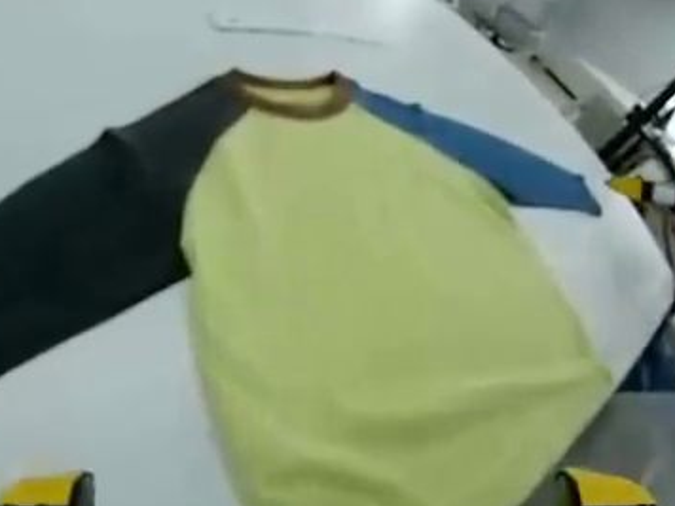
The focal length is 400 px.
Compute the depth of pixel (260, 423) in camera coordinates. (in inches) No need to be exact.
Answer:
8 in
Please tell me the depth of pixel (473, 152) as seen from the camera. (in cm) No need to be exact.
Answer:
46 cm
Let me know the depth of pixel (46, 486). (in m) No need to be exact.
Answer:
0.07 m
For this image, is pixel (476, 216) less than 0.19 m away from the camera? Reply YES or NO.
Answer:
NO
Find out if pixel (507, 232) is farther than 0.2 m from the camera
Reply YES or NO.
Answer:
YES
